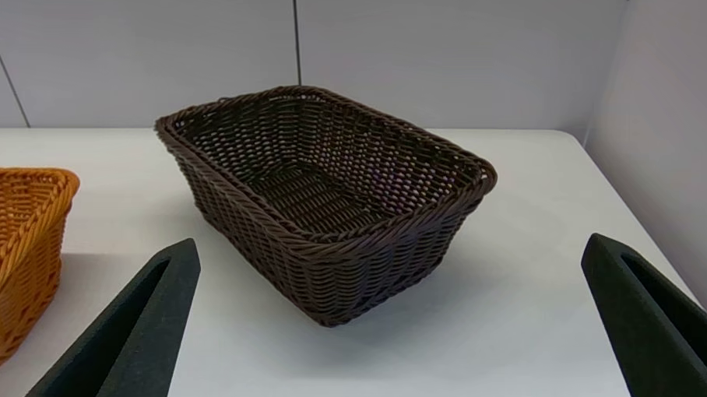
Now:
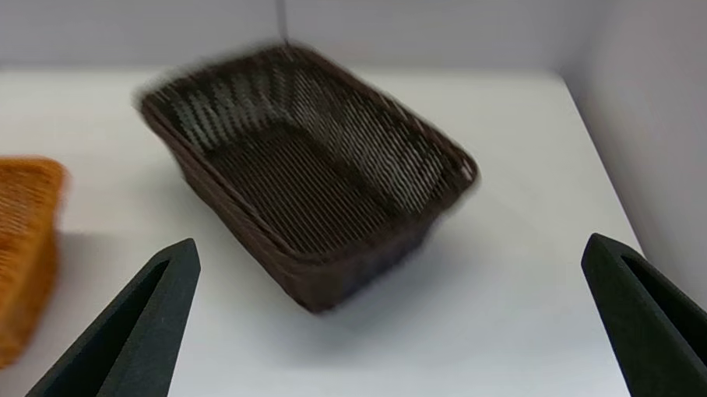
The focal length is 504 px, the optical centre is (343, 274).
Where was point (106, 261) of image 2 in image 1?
[108, 277]
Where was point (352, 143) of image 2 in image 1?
[364, 171]
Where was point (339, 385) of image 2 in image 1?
[351, 392]
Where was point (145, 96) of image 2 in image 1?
[162, 119]
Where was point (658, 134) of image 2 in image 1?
[674, 156]
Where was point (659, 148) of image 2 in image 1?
[677, 169]
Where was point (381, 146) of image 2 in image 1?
[394, 168]
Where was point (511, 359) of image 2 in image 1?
[545, 367]
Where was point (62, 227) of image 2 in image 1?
[67, 248]
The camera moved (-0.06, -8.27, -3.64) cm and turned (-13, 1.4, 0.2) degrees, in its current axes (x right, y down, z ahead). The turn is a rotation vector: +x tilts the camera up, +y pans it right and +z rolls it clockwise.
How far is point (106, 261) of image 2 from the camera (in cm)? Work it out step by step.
In image 1: (108, 277)
Lens distortion: small
Corrected for the turn = (108, 277) rotated by (13, -1.4, -0.2) degrees = (87, 161)
Disparity in y = 161 - 261 = -100 px
Pixels from centre = 161 - 274 = -113 px
Depth = (focal length × move down - pixels from centre × move ahead) / disparity = (504 × (-8.27) - (-113) × (-3.64)) / (-100) = (-4168.08 - 411.32) / (-100) = -4579.4 / (-100) = 45.8 cm
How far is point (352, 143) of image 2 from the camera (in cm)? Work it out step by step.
In image 1: (364, 171)
Lens distortion: small
Corrected for the turn = (364, 171) rotated by (13, -1.4, -0.2) degrees = (352, 44)
Disparity in y = 44 - 143 = -99 px
Pixels from centre = 44 - 274 = -230 px
Depth = (focal length × move down - pixels from centre × move ahead) / disparity = (504 × (-8.27) - (-230) × (-3.64)) / (-99) = (-4168.08 - 837.2) / (-99) = -5005.28 / (-99) = 50.6 cm
